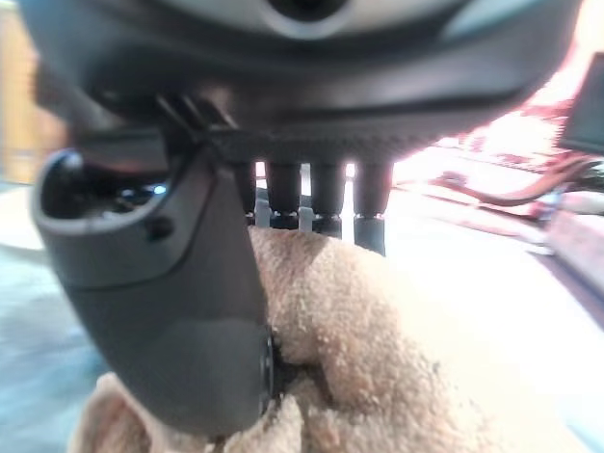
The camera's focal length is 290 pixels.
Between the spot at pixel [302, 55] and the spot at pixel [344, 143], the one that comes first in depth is the spot at pixel [302, 55].
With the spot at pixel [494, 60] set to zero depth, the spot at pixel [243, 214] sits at 1.0 inches.
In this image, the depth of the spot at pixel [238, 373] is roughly 2.8 inches.
